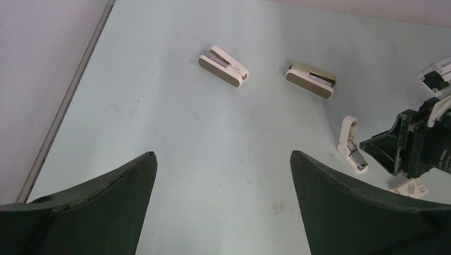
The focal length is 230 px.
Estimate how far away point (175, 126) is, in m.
0.425
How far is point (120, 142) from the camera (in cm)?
40.0
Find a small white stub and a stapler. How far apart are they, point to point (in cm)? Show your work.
Small white stub: pixel (412, 188), depth ≈ 40.2 cm
Stapler: pixel (218, 63), depth ≈ 47.1 cm
Difference in the image plane ≈ 42.3 cm
Depth difference = 47.1 - 40.2 = 6.9 cm
Straight-line distance = sqrt(difference in the image plane^2 + depth difference^2) = sqrt(42.3^2 + 6.9^2) = 42.9 cm
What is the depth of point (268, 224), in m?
0.366
